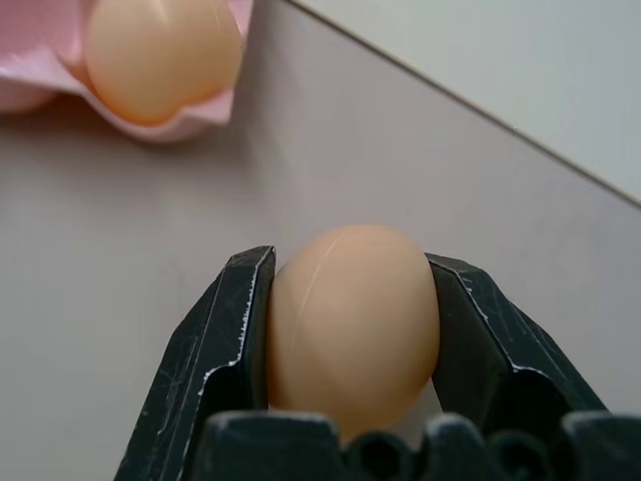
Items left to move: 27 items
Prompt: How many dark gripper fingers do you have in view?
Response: There are two dark gripper fingers in view.

Prompt: Which one is more in the foreground, the surface at x=100, y=45 or the egg at x=354, y=326?
Response: egg at x=354, y=326

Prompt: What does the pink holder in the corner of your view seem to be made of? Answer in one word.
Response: Plastic

Prompt: Next: the surface at x=144, y=63 or the surface at x=305, y=403, which is closer to the camera?
Response: surface at x=305, y=403

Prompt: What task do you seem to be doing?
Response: I seem to be handling an egg, either picking it up or setting it down.

Prompt: depth of the surface at x=110, y=100 relative to the surface at x=219, y=352, how much more
Give it in millimeters. A rough figure will do. Just the number.
Response: 46

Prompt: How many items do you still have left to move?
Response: I have 27 items left to move.

Prompt: Say how far the surface at x=305, y=403 is from the egg at x=354, y=326. Give it in millimeters. A rough figure will do. Just the number.
Response: 17

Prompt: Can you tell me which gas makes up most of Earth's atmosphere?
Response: Nitrogen makes up most of Earth's atmosphere.

